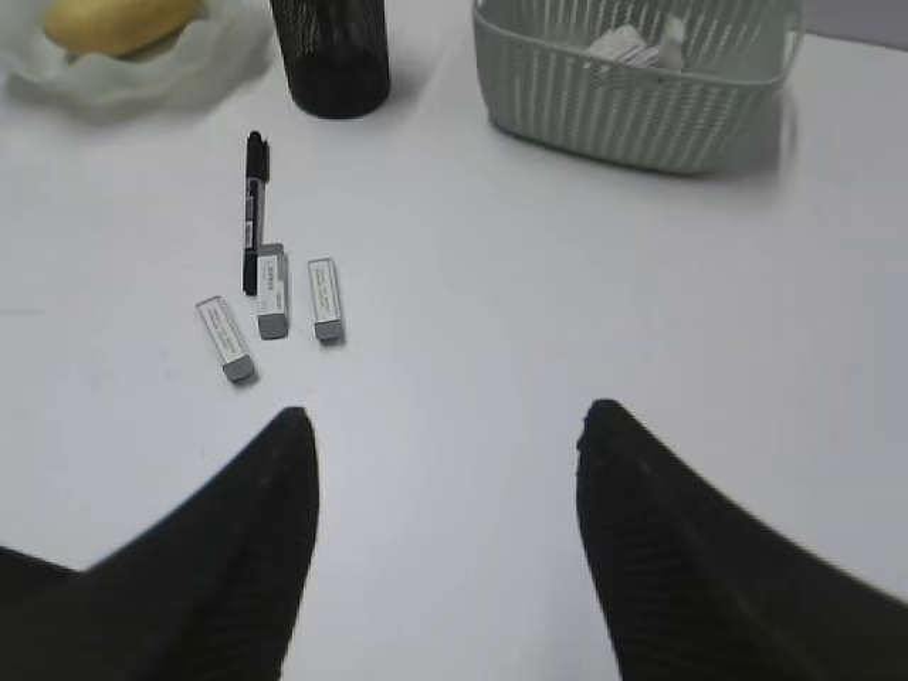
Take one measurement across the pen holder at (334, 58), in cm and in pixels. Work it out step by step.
Physical size ≈ 7.1 cm
Edge pixels: (284, 61), (387, 54)
Apparent size = √((387 − 284)² + (61 − 54)²) = 103 px
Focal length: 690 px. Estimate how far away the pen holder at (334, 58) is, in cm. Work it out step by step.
Distance = focal length × physical size / apparent size = 690 × 7.1 / 103 = 47.6 cm
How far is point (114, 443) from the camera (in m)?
0.362
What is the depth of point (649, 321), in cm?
41.3
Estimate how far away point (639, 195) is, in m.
0.471
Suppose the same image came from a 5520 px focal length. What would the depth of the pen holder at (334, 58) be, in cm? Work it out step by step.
Distance = focal length × physical size / apparent size = 5520 × 7.1 / 103 = 380.5 cm
